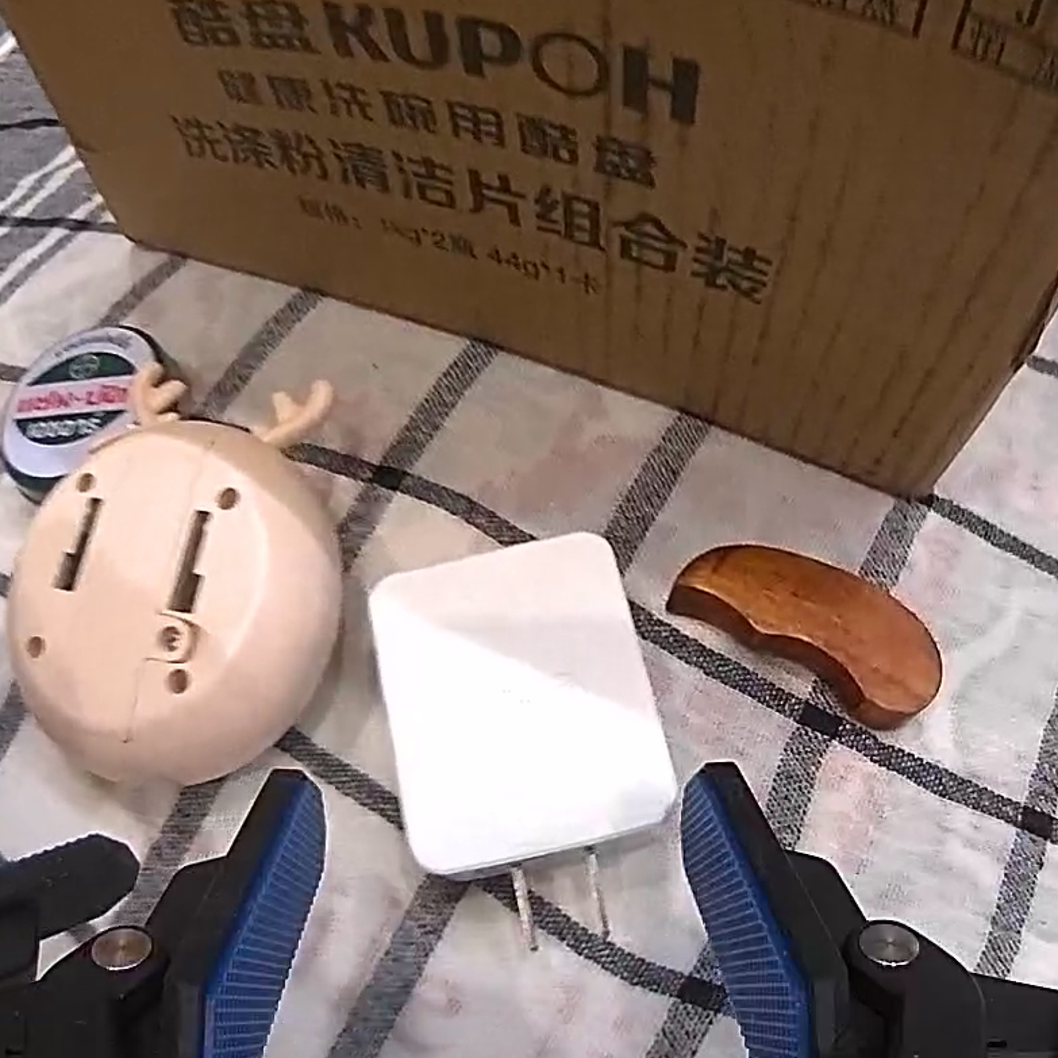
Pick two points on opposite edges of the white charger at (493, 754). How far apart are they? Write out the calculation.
Physical size ≈ 4.4 cm
Edge pixels: (398, 777), (658, 716)
Size in pixels = √((658 − 398)² + (777 − 716)²) = 267 px
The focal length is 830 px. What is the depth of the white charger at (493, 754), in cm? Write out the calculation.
Distance from the camera = focal length × physical size ÷ size in pixels = 830 × 4.4 ÷ 267 = 13.7 cm
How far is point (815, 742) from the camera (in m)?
0.15
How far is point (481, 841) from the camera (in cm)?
12.7
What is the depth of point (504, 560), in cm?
14.7
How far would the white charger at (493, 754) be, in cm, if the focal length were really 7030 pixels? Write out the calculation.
Distance from the camera = focal length × physical size ÷ size in pixels = 7030 × 4.4 ÷ 267 = 115.9 cm
